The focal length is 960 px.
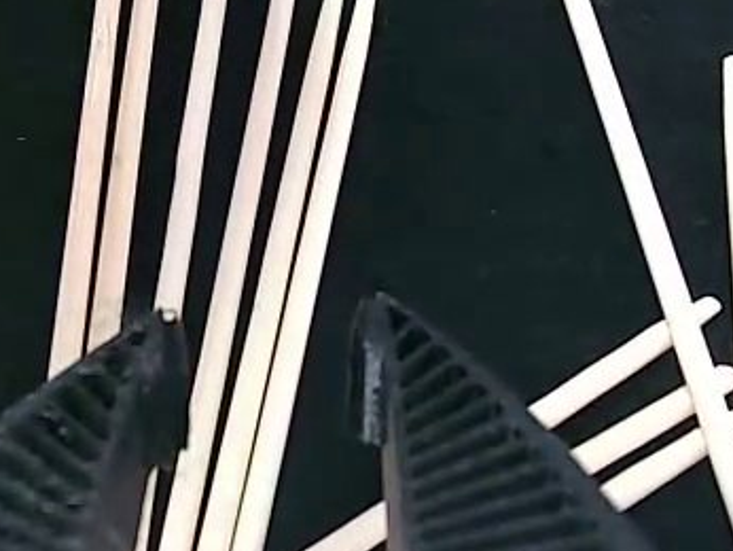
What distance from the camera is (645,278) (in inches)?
8.53

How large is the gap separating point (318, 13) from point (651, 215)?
0.293ft

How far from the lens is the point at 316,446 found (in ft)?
0.62

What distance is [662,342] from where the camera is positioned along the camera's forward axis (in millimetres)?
208

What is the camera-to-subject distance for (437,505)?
0.10 metres

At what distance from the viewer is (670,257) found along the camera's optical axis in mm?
216

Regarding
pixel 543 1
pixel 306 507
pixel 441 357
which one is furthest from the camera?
pixel 543 1

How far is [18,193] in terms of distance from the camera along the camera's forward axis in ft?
0.65

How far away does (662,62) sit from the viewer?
0.24 metres

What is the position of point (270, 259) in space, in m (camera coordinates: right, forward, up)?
(-0.020, 0.200, 0.003)

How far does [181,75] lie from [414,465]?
13.5 cm

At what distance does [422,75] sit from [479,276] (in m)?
0.05

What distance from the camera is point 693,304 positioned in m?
0.21

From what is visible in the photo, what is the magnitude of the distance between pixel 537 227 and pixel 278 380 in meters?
0.07

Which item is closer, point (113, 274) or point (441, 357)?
point (441, 357)

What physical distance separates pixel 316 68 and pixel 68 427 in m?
0.13

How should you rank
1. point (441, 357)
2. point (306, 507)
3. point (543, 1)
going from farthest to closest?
point (543, 1)
point (306, 507)
point (441, 357)

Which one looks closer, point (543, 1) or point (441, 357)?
point (441, 357)

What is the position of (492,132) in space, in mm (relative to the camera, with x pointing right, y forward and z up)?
(29, 225, 33)

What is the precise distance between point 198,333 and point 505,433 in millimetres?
93

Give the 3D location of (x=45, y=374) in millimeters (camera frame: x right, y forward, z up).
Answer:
(-62, 183, -19)

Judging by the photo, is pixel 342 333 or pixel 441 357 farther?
pixel 342 333

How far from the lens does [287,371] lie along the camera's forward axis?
191 millimetres
